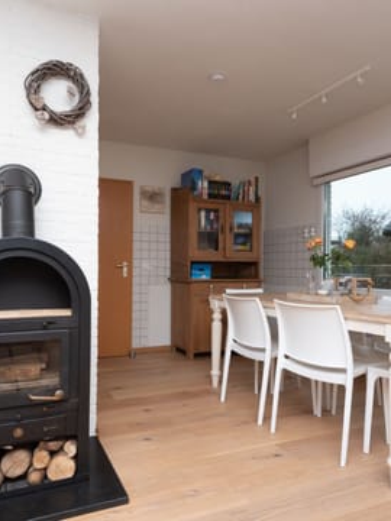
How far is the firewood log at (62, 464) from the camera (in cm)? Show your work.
Endpoints: (46, 468), (76, 468)
Real size ≈ 13.2 cm
Size in the image = 76 − 46 = 30 px
Focal length ≈ 360 px
Depth = focal length × real size ÷ size in the image = 360 × 13.2 ÷ 30 = 158.4 cm
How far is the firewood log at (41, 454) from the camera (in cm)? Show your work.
Endpoints: (43, 442), (40, 469)
Real size ≈ 12.1 cm
Size in the image = √((43 − 40)² + (469 − 442)²) = 27 px
Depth = focal length × real size ÷ size in the image = 360 × 12.1 ÷ 27 = 161.3 cm
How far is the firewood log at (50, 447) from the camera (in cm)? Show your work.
Endpoints: (38, 446), (63, 444)
Real size ≈ 11.5 cm
Size in the image = √((63 − 38)² + (446 − 444)²) = 25 px
Depth = focal length × real size ÷ size in the image = 360 × 11.5 ÷ 25 = 165.6 cm
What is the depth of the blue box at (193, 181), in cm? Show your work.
Endpoints: (196, 167), (196, 194)
Real size ≈ 29.2 cm
Size in the image = 194 − 167 = 27 px
Depth = focal length × real size ÷ size in the image = 360 × 29.2 ÷ 27 = 389.3 cm
